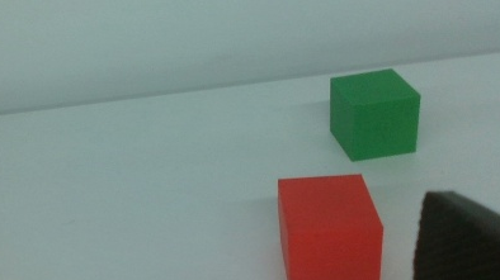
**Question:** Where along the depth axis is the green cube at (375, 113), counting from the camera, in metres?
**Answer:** The distance from the camera to the green cube at (375, 113) is 0.423 m.

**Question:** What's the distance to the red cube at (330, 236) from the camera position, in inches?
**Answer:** The red cube at (330, 236) lies at roughly 12.0 in from the camera.

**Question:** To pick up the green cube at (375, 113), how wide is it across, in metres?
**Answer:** The real-world width of the green cube at (375, 113) is close to 0.070 m.

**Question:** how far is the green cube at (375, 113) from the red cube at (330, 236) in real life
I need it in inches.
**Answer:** The straight-line distance between the red cube at (330, 236) and the green cube at (375, 113) is 5.9 in.

